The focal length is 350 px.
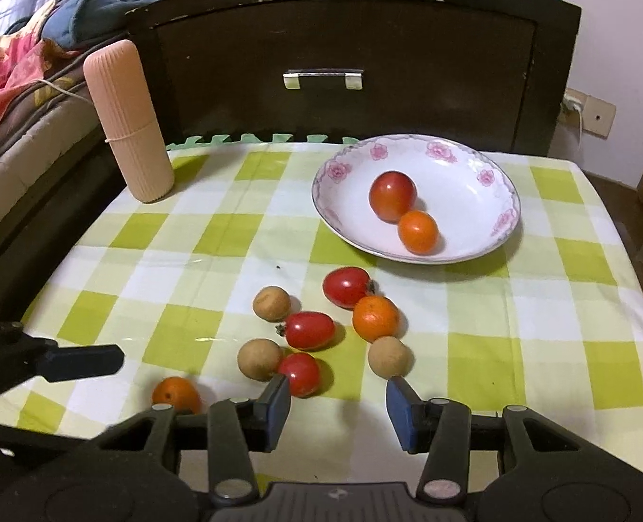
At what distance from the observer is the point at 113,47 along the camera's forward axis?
25.4 cm

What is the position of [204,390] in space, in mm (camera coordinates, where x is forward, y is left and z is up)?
(225, 82, -88)

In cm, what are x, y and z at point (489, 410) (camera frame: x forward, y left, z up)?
(19.5, -10.8, -9.4)

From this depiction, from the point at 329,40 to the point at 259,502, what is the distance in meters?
0.416

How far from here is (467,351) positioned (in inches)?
8.90

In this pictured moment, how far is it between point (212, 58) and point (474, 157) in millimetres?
338

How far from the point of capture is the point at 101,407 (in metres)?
0.216

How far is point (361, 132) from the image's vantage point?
0.423 metres

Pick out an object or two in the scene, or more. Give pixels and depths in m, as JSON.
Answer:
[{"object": "green-and-white checked tablecloth", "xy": [549, 314], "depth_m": 0.235}]

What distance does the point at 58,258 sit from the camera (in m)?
0.338

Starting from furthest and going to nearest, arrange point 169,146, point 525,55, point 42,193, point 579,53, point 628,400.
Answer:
point 579,53, point 169,146, point 42,193, point 525,55, point 628,400

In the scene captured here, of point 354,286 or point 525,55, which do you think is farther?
point 525,55

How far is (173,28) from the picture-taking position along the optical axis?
0.361 meters

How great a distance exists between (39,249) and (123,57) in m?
0.230

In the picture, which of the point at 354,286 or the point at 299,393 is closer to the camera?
the point at 299,393

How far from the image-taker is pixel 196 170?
41.9 centimetres

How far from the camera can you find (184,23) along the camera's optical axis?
0.354m

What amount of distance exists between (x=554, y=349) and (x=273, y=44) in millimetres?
420
